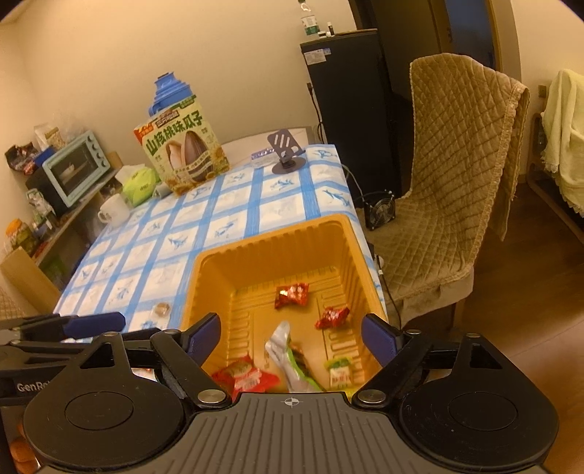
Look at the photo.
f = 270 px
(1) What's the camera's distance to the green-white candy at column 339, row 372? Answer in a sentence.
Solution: Seen from the camera, the green-white candy at column 339, row 372 lies at a depth of 25.4 cm.
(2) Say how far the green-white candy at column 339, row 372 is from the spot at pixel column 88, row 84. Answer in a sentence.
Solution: The estimated distance from the spot at pixel column 88, row 84 to the green-white candy at column 339, row 372 is 181.3 cm.
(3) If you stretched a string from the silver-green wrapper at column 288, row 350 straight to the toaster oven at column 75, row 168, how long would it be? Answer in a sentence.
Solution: The silver-green wrapper at column 288, row 350 and the toaster oven at column 75, row 168 are 160.6 cm apart.
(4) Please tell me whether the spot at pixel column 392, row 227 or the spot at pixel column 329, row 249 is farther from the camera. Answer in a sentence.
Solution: Between the spot at pixel column 392, row 227 and the spot at pixel column 329, row 249, the greater distance from the camera belongs to the spot at pixel column 392, row 227.
